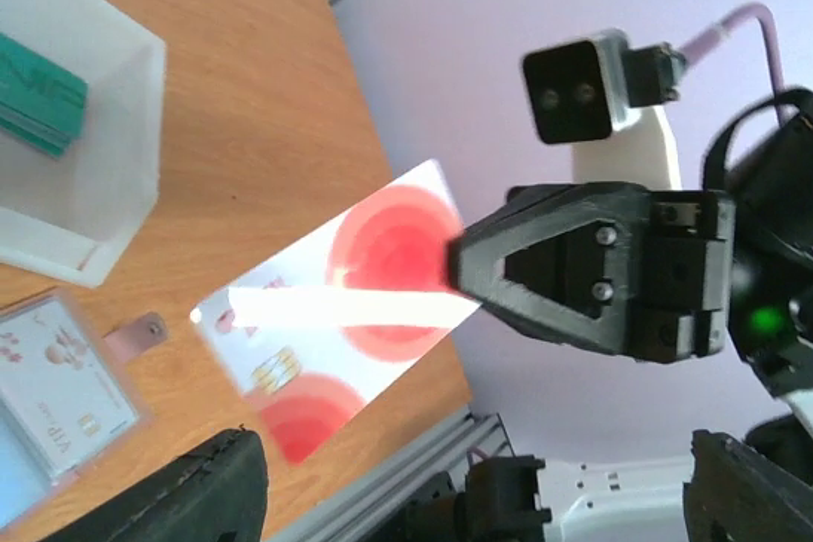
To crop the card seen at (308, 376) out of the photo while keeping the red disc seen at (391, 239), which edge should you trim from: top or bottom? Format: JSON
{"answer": "bottom"}

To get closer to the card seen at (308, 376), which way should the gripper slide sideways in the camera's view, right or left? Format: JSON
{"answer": "left"}

